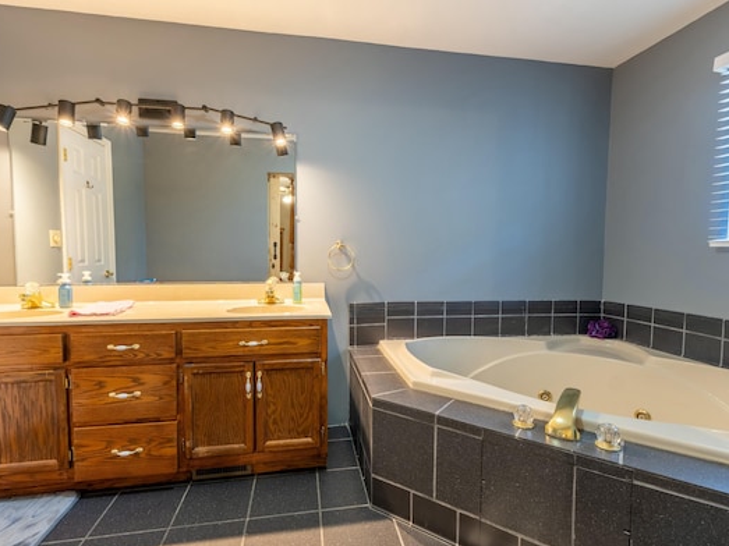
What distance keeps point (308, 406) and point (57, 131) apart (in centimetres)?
197

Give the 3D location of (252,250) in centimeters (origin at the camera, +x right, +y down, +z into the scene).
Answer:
(-65, -13, 226)

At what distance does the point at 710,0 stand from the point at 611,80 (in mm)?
693

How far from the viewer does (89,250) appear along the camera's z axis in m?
2.13

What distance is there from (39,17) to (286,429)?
2.46 meters

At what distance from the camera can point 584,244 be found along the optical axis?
100 inches

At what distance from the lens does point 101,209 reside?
6.99ft

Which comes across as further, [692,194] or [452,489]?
[692,194]

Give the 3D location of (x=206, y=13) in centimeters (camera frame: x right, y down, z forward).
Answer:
(-82, -135, 201)

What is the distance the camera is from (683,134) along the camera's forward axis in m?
2.02

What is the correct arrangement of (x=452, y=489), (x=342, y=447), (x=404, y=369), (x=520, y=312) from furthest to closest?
(x=520, y=312), (x=342, y=447), (x=404, y=369), (x=452, y=489)

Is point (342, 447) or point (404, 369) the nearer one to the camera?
point (404, 369)

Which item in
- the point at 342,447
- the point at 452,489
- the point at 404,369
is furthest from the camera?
the point at 342,447

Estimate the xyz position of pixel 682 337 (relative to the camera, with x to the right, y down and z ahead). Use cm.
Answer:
(172, 35, 202)

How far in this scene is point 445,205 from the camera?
94.7 inches

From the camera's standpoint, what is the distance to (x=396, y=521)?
155 centimetres

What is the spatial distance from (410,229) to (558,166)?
1.07 metres

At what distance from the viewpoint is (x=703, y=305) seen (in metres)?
1.92

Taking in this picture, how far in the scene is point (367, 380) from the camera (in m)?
1.75

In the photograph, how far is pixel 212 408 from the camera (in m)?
1.78

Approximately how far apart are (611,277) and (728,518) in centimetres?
183

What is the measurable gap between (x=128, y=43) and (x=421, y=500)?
2.67 m

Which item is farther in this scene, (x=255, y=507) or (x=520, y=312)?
(x=520, y=312)
